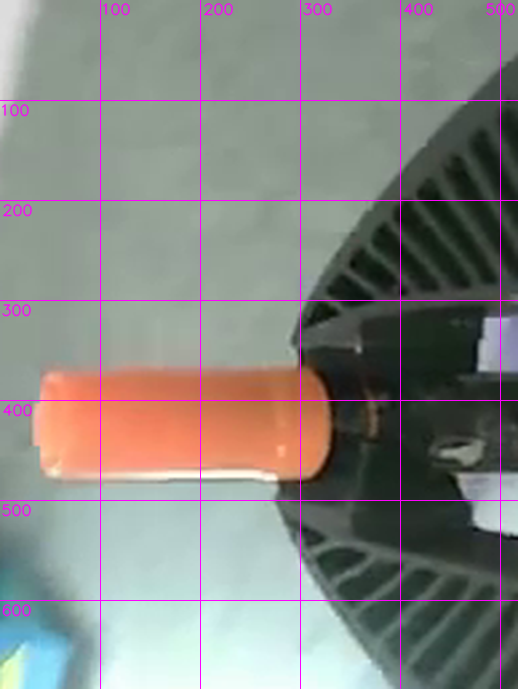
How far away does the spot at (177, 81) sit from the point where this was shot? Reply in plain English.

0.556 metres.

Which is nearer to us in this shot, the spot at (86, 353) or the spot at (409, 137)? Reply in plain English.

Closer: the spot at (409, 137)

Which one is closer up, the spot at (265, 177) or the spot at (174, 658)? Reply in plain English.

Closer: the spot at (265, 177)

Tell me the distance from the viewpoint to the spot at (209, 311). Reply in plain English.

I'd say 0.580 metres.

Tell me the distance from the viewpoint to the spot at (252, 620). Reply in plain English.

Approximately 0.597 metres.

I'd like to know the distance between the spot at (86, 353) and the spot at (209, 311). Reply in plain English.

Around 0.104 metres, point to point.

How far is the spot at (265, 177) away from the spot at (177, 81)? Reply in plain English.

0.064 metres or so.

